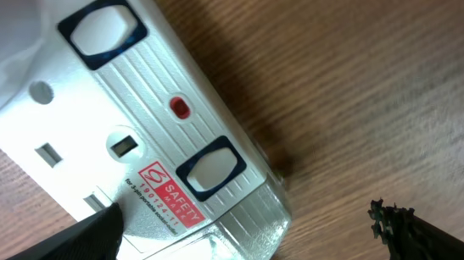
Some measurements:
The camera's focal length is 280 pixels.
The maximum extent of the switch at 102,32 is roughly 18 mm.
